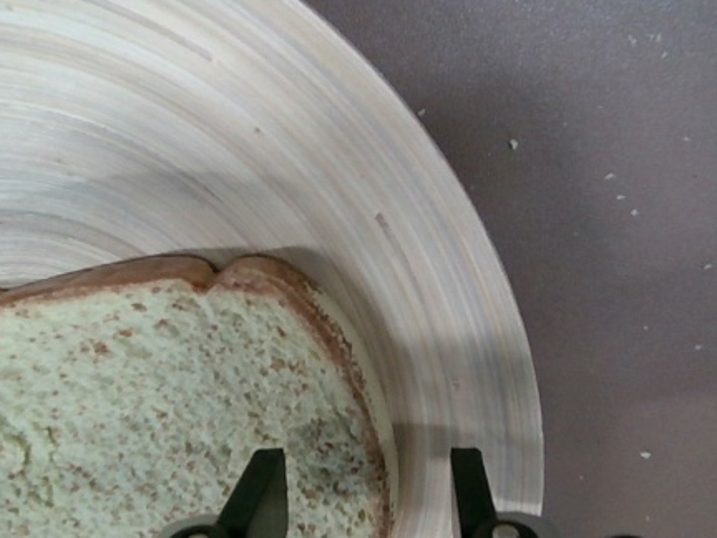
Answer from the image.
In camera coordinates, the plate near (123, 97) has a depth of 0.160 m.
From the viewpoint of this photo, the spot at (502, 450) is 0.158 m away.
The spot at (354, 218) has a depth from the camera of 0.153 m.
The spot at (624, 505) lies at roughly 0.204 m from the camera.
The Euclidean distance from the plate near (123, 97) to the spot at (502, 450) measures 0.127 m.
